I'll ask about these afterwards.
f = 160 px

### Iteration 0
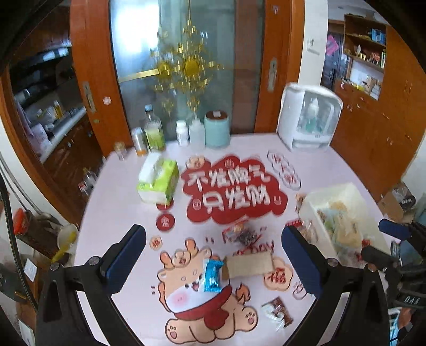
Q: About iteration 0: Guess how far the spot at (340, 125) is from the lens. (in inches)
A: It's roughly 62.5 inches from the lens.
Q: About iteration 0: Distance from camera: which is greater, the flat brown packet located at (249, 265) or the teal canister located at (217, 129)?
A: It's the teal canister.

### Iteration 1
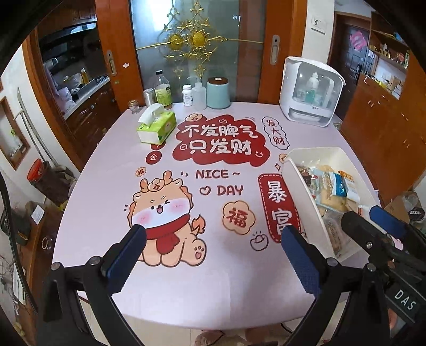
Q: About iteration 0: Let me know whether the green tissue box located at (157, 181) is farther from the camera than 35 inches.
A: Nope.
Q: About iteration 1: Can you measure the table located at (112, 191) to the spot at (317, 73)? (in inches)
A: Around 35.1 inches.
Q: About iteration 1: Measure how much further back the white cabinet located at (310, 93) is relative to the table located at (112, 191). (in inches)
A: 4.3 inches farther.
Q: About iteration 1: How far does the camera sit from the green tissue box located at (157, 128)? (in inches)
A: About 19.9 inches.
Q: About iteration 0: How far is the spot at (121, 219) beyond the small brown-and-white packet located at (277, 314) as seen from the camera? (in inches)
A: Roughly 7.0 inches farther from the camera.
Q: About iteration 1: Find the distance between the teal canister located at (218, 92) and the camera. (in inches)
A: Around 24.6 inches.
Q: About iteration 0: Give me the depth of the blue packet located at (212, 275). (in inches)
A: 12.3 inches, roughly.
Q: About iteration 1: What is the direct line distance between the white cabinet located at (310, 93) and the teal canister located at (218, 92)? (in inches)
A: 16.0 inches
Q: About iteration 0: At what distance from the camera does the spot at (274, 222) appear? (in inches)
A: Estimated at 16.9 inches.
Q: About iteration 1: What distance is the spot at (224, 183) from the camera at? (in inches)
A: Approximately 17.5 inches.
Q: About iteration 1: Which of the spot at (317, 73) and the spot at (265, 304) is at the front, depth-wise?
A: The nearer one is the spot at (265, 304).
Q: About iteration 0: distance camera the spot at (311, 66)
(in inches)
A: Maybe 20.5 inches.
